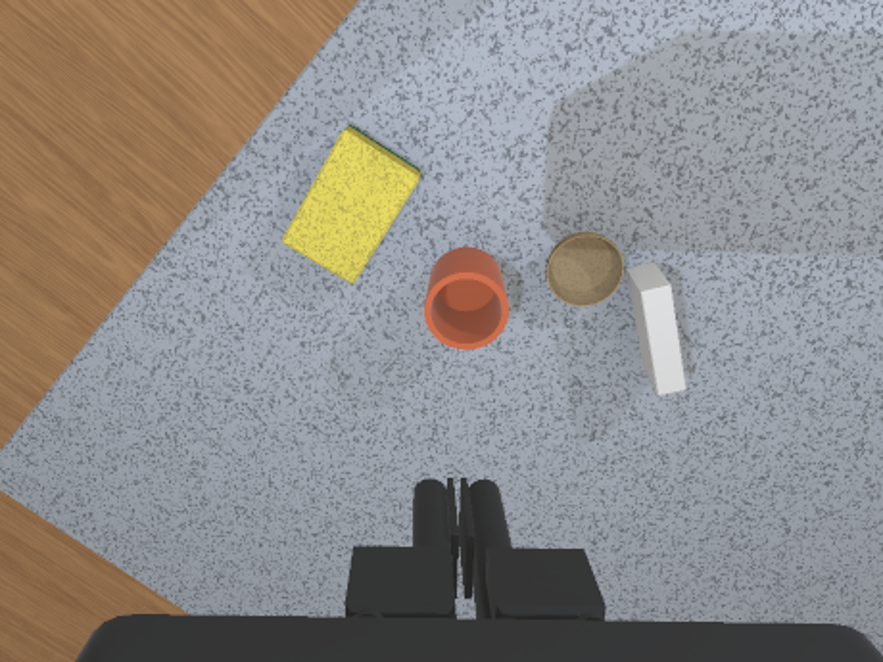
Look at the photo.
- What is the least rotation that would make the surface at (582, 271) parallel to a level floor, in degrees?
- approximately 0°
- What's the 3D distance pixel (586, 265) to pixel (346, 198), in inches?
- approximately 7 inches
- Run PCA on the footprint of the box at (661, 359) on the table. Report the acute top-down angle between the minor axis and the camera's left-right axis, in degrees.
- approximately 20°
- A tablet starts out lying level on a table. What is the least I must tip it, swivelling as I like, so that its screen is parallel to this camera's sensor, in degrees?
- approximately 25°
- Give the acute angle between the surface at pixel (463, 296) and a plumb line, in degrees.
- approximately 90°
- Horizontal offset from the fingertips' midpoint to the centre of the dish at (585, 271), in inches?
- approximately 4 inches
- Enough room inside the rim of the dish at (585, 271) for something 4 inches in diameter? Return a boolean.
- false
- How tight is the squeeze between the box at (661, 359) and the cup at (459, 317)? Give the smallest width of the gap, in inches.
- approximately 3 inches
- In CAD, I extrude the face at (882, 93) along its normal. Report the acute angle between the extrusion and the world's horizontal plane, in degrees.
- approximately 90°
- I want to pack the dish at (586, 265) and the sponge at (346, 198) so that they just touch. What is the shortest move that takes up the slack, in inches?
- approximately 4 inches
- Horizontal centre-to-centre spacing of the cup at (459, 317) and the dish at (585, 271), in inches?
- approximately 3 inches
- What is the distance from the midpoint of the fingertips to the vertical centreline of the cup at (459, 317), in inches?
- approximately 3 inches
